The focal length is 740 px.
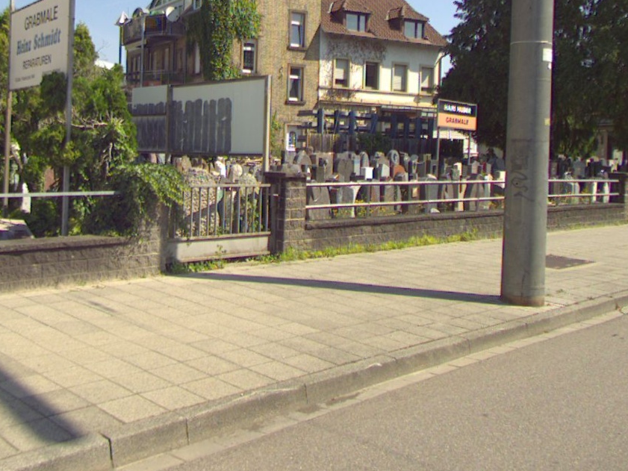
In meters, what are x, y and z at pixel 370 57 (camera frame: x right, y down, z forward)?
(3.39, -10.50, 46.03)

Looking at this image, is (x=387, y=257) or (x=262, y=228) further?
(x=387, y=257)

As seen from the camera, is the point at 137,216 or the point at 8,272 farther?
the point at 137,216

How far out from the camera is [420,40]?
4818 cm

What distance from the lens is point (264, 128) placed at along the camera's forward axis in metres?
42.1

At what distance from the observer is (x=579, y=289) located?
8623 mm

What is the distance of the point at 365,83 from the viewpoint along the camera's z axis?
4632cm

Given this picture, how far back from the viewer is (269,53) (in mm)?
41832

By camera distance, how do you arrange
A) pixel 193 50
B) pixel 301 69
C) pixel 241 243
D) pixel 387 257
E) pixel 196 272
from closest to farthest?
pixel 196 272 < pixel 241 243 < pixel 387 257 < pixel 193 50 < pixel 301 69

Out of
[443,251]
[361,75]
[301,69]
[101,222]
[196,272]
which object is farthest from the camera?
[361,75]

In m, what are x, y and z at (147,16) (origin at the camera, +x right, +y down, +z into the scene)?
(-9.73, -12.43, 42.15)

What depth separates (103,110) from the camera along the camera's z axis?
35.9 ft

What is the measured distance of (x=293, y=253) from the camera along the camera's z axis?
9.24 meters

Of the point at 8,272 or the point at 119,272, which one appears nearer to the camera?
the point at 8,272

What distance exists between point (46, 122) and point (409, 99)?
42136 millimetres

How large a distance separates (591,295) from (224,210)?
3924 mm

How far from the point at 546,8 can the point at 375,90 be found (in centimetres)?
1579

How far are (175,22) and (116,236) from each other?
120ft

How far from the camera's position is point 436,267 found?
9.25 meters

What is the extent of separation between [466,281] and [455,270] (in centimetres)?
76

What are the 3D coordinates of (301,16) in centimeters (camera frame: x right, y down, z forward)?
(-70, -1219, 4287)

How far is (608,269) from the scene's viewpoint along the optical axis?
10.3m

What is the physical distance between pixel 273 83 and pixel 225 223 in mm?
34649
